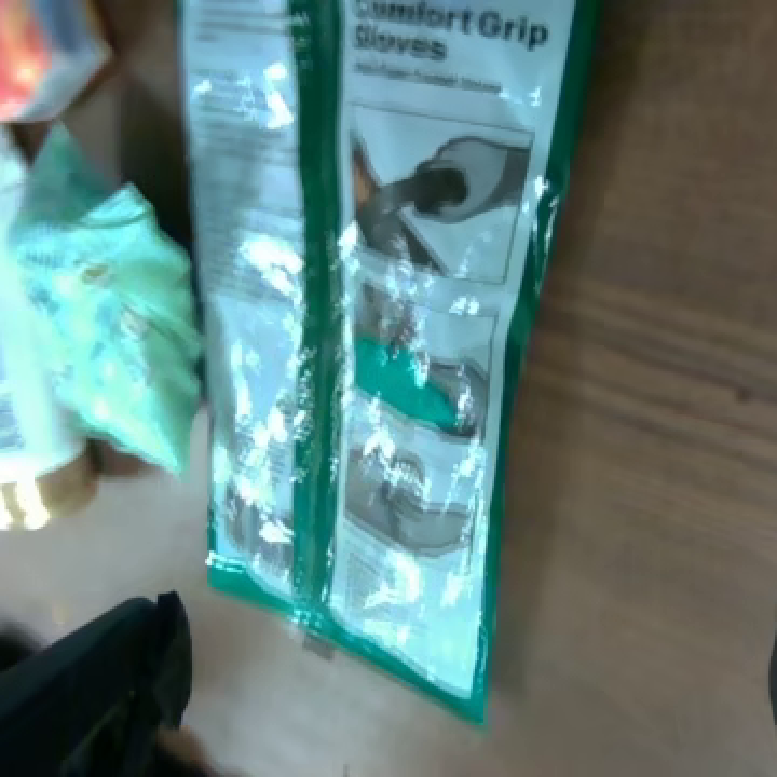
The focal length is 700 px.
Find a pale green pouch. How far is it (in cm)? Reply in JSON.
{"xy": [104, 268], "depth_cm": 22.2}
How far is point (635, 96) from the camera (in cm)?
17.0
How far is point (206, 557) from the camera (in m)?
0.330
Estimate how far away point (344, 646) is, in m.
0.281
